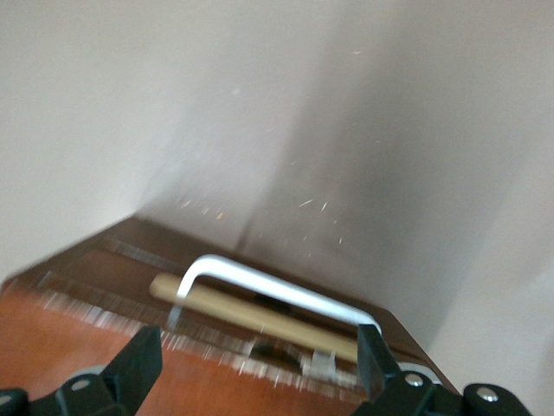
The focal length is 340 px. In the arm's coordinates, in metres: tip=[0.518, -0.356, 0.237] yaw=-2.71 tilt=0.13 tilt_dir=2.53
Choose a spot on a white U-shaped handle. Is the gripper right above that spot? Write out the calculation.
White U-shaped handle: at (220, 268)
Where the gripper would land: (258, 275)
Offset right in the picture: about -0.028 m
Offset up in the picture: about 0.006 m
Picture right, in the arm's axes = (cos(yaw), sin(yaw)) = (cos(-2.71), sin(-2.71)) = (-0.908, -0.418)
Picture up, in the arm's axes = (-sin(yaw), cos(yaw)) = (0.418, -0.908)
Move = offset right * picture right + offset up * picture up = -0.028 * (-0.908, -0.418) + 0.006 * (0.418, -0.908) = (0.028, 0.006) m
Goal = tip + move = (0.518, -0.356) + (0.028, 0.006) = (0.546, -0.350) m
Distance to move = sqrt(0.028^2 + 0.006^2) = 0.029 m
Lined up (within 0.02 m)? 0.029 >= 0.02, so no
